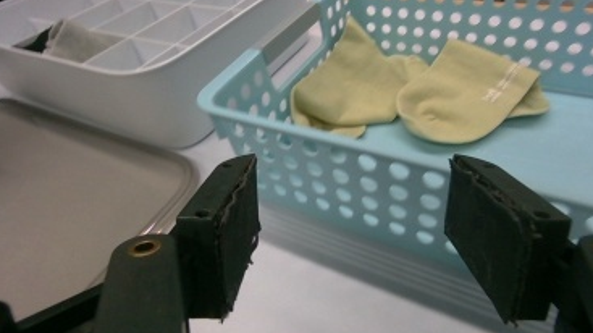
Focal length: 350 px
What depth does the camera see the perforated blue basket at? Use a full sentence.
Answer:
Seen from the camera, the perforated blue basket lies at a depth of 10.0 in.
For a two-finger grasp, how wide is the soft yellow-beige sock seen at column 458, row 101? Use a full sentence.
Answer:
From the image, the width of the soft yellow-beige sock seen at column 458, row 101 is estimated at 4.0 in.
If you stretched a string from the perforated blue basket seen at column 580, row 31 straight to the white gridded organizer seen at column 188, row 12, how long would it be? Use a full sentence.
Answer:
Taking depth into account, the perforated blue basket seen at column 580, row 31 and the white gridded organizer seen at column 188, row 12 are 14.4 in apart.
